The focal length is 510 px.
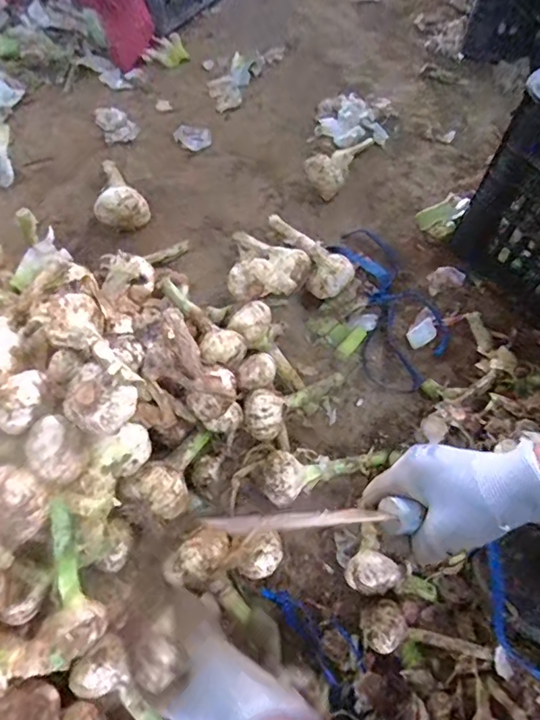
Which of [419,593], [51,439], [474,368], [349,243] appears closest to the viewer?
[51,439]

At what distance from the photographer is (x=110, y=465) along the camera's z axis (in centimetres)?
42.2

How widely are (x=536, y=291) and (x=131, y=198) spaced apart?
1.528 ft

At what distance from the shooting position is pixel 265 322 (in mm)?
539

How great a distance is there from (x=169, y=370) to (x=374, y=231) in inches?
13.00

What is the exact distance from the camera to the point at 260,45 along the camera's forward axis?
76.7 cm

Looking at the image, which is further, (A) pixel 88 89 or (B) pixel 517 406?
(A) pixel 88 89

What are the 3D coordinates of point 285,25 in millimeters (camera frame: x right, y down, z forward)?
(23, -513, 791)

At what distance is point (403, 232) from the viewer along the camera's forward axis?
25.34 inches

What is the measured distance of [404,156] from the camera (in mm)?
696

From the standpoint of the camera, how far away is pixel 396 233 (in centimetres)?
64.4

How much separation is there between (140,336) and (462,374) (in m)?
0.350

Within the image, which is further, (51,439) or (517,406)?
(517,406)

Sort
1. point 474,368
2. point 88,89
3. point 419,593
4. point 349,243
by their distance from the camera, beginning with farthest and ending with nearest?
point 88,89, point 349,243, point 474,368, point 419,593

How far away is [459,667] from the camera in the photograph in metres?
0.436

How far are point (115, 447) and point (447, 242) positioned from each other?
448 mm

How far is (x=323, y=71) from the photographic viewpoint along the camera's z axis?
2.448ft

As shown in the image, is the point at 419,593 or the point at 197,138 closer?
the point at 419,593

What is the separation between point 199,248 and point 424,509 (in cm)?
41.1

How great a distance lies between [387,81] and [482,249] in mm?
321

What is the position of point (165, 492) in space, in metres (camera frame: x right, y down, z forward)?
(-0.093, 0.118, 0.456)

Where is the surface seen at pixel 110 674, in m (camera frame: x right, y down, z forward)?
(-0.128, 0.253, 0.412)

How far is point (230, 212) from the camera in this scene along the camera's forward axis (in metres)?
0.663
